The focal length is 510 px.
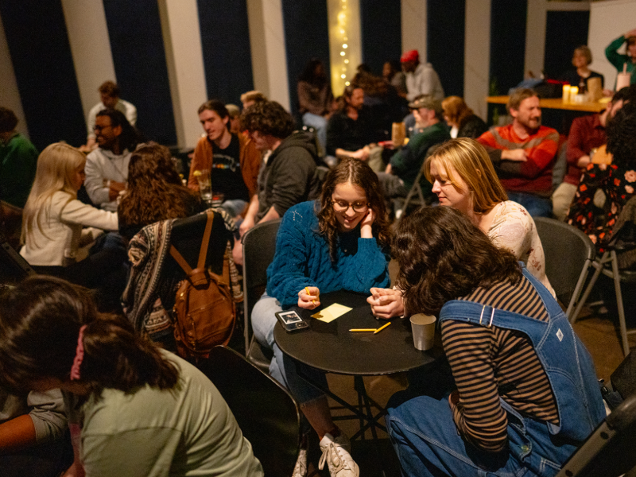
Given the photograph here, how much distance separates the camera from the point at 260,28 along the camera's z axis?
7.53 meters

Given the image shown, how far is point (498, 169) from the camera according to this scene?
3.52 m

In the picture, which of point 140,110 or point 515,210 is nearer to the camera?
point 515,210

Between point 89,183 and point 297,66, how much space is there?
4702 millimetres

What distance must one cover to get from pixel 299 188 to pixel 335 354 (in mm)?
1577

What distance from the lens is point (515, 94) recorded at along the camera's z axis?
341cm

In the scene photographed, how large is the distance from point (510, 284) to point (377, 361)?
1.56 ft

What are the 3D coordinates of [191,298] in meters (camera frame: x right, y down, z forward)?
(-0.60, 0.29, 2.48)

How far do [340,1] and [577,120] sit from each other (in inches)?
205

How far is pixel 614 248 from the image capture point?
2.63m

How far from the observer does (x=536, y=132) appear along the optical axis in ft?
11.5

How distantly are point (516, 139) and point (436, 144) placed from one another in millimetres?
743

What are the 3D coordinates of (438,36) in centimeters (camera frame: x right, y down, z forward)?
(208, -349, 862)

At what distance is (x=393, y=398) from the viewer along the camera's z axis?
5.70ft

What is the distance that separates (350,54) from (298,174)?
596 centimetres

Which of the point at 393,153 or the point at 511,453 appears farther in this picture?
the point at 393,153

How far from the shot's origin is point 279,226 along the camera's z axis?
8.22 feet

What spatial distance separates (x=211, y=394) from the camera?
1.28 m

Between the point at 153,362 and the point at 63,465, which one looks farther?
the point at 63,465

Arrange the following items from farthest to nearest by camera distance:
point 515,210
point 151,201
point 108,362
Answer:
point 151,201
point 515,210
point 108,362

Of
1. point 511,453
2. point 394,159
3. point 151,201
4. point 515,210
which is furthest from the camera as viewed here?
point 394,159

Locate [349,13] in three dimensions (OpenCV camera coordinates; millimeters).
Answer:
(510, -3598, 8109)

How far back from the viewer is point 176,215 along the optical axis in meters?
2.64
